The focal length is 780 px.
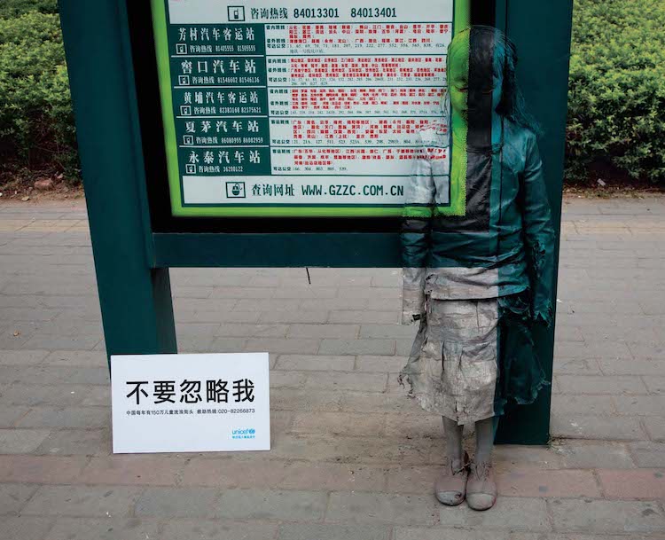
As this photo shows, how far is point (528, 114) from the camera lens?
10.9ft

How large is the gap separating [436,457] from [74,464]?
173 cm

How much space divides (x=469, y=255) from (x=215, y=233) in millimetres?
1205

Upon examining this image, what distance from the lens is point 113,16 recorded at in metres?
3.40

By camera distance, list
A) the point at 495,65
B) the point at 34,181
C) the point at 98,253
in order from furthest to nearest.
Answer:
the point at 34,181 > the point at 98,253 > the point at 495,65

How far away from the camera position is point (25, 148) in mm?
9109

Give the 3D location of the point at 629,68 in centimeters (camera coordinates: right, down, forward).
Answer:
(324, -219, 854)

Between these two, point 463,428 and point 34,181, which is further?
point 34,181

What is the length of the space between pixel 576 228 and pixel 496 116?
14.3ft

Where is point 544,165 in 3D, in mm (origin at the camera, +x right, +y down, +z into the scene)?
(926, -456, 3416)

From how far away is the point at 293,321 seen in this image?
17.9 feet

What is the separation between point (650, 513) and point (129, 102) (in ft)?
9.32

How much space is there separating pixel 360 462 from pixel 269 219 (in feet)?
4.01

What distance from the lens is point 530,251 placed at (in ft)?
10.6

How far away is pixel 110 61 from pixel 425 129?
4.63 feet

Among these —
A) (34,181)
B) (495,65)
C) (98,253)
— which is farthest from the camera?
(34,181)

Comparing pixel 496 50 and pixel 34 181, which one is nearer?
pixel 496 50

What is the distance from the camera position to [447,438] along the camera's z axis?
11.3 feet

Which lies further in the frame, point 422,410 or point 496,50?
point 422,410

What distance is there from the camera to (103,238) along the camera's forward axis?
3715mm

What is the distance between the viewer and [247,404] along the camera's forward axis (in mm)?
3809

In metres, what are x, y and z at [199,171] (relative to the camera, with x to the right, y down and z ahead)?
(-0.61, -0.45, 3.58)

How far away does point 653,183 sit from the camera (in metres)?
8.18
